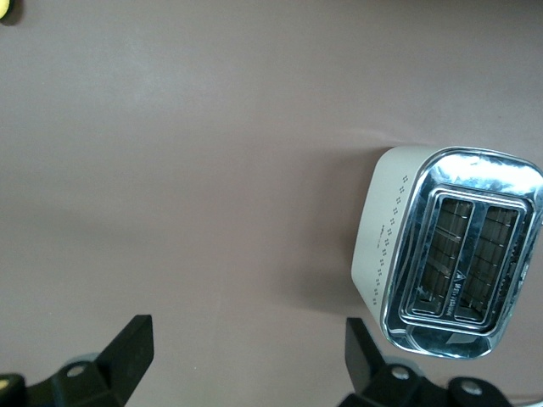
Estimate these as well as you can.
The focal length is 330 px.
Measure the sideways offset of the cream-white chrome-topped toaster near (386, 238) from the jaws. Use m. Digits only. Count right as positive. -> +0.152
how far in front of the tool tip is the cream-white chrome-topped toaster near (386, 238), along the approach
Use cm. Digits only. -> 23.9
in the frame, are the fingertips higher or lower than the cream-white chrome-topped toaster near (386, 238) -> lower
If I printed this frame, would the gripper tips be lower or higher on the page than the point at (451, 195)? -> lower
